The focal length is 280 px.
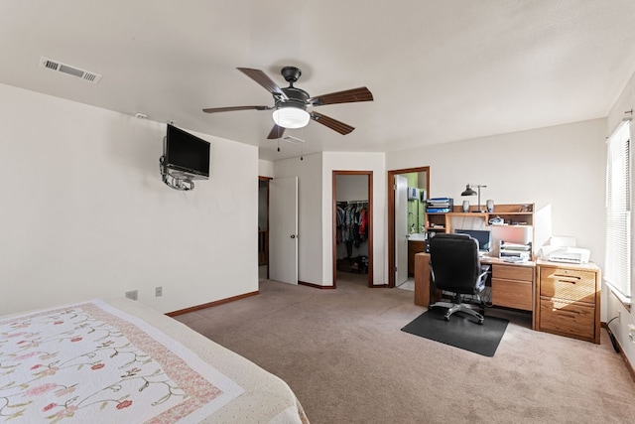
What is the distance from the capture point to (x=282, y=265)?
5348mm

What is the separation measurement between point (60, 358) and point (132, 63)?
196cm

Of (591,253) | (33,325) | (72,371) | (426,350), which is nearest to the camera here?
(72,371)

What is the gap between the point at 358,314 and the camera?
3.62 metres

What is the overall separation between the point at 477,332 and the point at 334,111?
282 cm

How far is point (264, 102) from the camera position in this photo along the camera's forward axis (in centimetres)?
277

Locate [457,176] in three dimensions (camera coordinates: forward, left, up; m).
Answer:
(4.21, -2.09, 0.53)

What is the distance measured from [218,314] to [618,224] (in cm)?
441

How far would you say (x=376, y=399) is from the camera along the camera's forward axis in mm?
1955

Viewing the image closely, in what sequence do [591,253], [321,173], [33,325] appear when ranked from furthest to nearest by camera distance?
[321,173], [591,253], [33,325]

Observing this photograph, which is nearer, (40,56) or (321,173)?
(40,56)

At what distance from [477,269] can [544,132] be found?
2002 mm

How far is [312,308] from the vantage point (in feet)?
12.6

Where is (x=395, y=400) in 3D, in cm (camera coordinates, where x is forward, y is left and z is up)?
(194, -53, -129)

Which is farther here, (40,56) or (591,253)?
(591,253)

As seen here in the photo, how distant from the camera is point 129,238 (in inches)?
125

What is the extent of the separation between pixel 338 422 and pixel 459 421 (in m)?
0.74

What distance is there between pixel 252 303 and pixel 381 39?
3562 millimetres

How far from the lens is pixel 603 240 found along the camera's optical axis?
3.20 metres

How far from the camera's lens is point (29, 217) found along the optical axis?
2553mm

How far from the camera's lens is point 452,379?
7.14 feet

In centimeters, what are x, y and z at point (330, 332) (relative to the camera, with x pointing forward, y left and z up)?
(307, -15, -130)

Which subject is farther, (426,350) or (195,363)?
(426,350)
